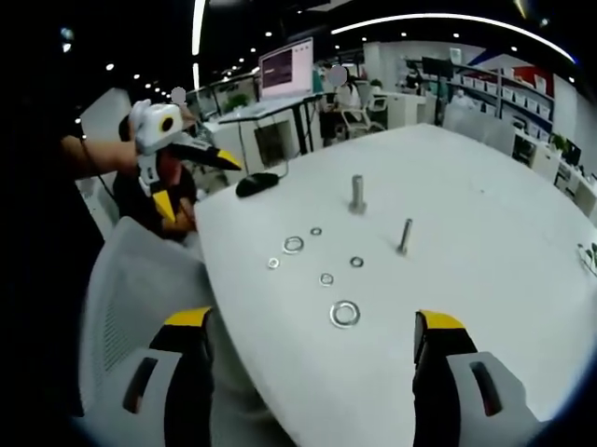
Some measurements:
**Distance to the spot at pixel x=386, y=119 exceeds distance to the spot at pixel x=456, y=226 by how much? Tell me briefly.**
Roughly 244.5 cm.

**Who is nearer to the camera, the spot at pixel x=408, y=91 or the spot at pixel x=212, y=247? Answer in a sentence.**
That would be the spot at pixel x=212, y=247.

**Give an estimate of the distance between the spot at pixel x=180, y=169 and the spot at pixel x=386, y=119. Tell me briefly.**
Straight line: 333.4 cm.

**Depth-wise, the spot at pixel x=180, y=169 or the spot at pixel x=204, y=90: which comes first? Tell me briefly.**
the spot at pixel x=180, y=169

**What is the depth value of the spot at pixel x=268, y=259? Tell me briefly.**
Close to 29.8 cm.

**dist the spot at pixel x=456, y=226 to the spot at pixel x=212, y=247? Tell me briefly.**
Roughly 44.8 cm.

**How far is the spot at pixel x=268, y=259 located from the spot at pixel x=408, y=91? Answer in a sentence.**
The distance is about 397.5 cm.

